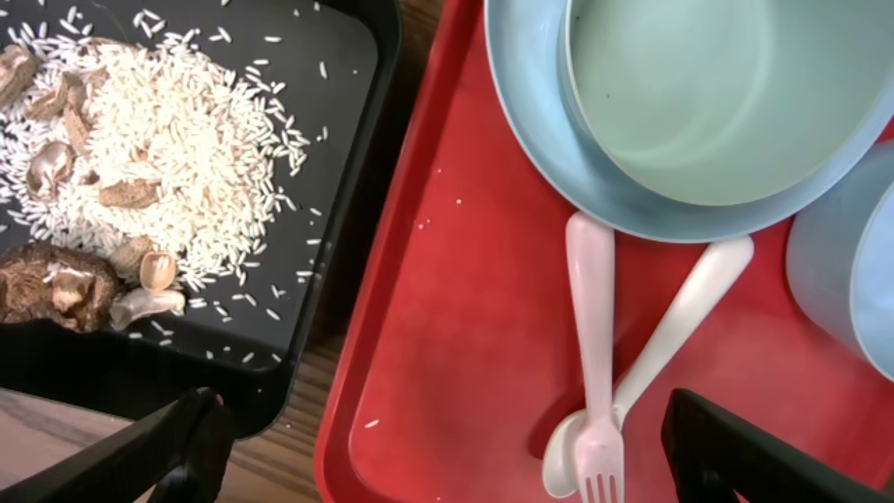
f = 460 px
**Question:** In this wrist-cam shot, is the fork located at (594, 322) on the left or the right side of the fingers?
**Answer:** Right.

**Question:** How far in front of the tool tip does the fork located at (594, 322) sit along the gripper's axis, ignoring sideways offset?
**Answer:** Around 10.5 cm.

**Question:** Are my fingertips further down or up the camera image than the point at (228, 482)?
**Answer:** Up.

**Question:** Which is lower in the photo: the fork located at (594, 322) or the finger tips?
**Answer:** The finger tips.

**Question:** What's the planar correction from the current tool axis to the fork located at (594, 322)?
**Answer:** Right 6.9 cm; down 5.0 cm.

